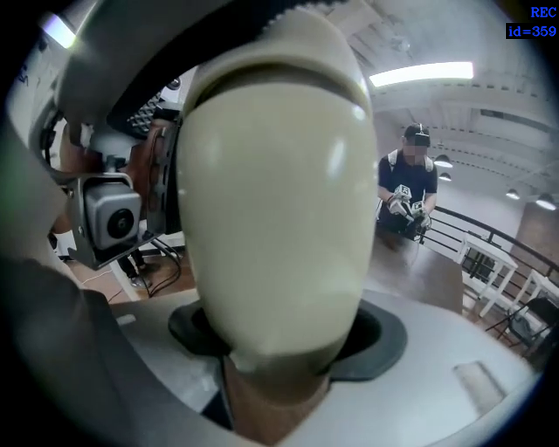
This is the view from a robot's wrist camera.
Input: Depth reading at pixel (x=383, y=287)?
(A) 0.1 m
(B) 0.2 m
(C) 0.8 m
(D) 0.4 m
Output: D
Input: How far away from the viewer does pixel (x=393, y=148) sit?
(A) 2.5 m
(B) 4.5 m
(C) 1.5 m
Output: A
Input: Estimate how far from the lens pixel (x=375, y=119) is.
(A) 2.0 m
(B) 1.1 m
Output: A
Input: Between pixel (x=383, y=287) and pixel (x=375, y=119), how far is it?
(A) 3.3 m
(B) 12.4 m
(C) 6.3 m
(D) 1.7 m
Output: A
